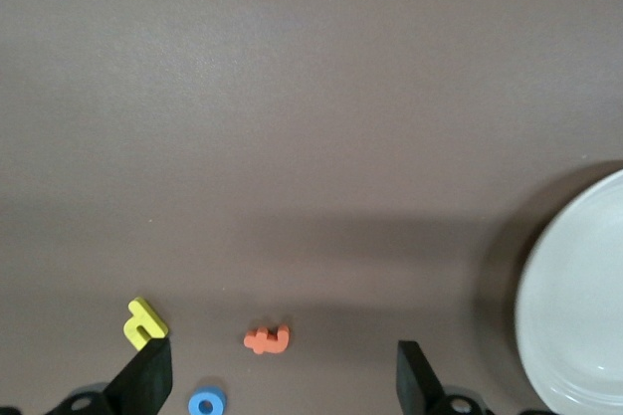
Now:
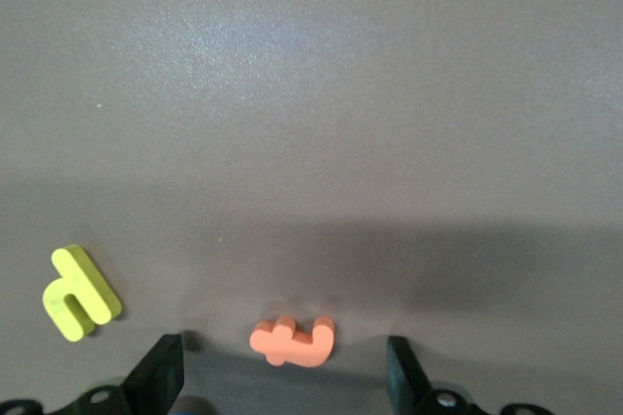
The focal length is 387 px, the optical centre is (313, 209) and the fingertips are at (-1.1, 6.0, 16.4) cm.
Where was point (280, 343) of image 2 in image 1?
[260, 342]
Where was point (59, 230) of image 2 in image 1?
[130, 289]
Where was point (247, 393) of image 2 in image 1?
[243, 370]
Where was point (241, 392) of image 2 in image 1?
[240, 370]
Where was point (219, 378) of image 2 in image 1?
[226, 363]
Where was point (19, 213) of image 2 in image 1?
[106, 282]
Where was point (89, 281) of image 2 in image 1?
[150, 317]
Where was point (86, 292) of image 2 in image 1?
[149, 323]
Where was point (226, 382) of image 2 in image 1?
[230, 365]
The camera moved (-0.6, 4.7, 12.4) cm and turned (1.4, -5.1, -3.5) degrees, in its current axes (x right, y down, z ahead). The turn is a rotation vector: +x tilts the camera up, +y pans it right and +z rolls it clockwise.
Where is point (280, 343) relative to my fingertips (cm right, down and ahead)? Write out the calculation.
In image 1: (260, 342)
Lens distortion: small
With the camera's turn undone = (260, 342) rotated by (-1.4, 5.1, 3.5) degrees = (286, 349)
Parallax in x = 286 − 280 = 6 px, too small to triangulate
Depth by eye ≈ 14.4 cm
Right of the camera = (x − centre x) × depth / focal length = (280 − 313) × 14.4 / 387 = -1.2 cm
Down from the camera = (y − centre y) × depth / focal length = (343 − 209) × 14.4 / 387 = 5.0 cm
From the fingertips = (right, down, depth) − fingertips = (-1.2, 5.0, 14.4) − (-1.1, 6.0, 16.4) = (-0.1, -1.0, -2.0) cm
Would closing now pinch that exact spot? maybe
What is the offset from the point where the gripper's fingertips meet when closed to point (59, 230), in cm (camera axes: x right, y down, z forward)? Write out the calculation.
In image 1: (130, 289)
Lens distortion: small
With the camera's turn undone = (130, 289) rotated by (-1.4, 5.1, 3.5) degrees = (165, 286)
Parallax in x = 165 − 59 = 106 px
Pixels from centre = 165 − 313 = -148 px
Depth = (focal length × move right − pixels from centre × move ahead) / parallax = (387 × (-0.6) − (-148) × 12.4) / 106 = (-232.2 − (-1835.2)) / 106 = 1603 / 106 = 15.1 cm
Right of the camera = (x − centre x) × depth / focal length = (59 − 313) × 15.1 / 387 = -9.9 cm
Down from the camera = (y − centre y) × depth / focal length = (230 − 209) × 15.1 / 387 = 0.8 cm
From the fingertips = (right, down, depth) − fingertips = (-9.9, 0.8, 15.1) − (-1.1, 6.0, 16.4) = (-8.8, -5.2, -1.3) cm
Would closing now pinch that exact spot? no
